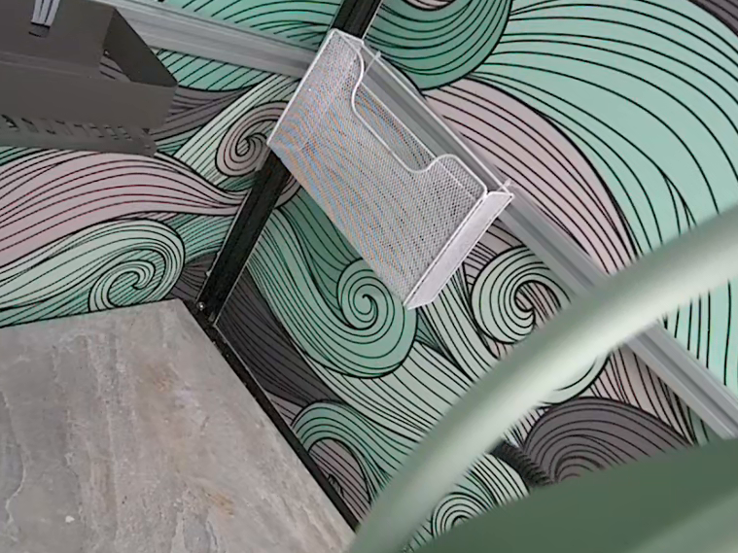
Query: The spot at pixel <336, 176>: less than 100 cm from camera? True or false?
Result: True.
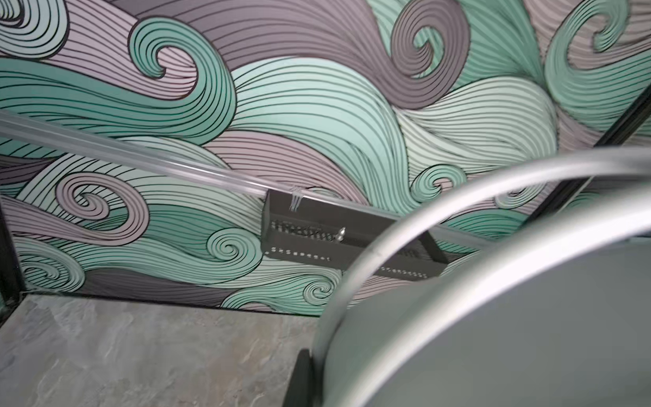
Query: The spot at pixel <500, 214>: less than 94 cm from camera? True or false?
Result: True.
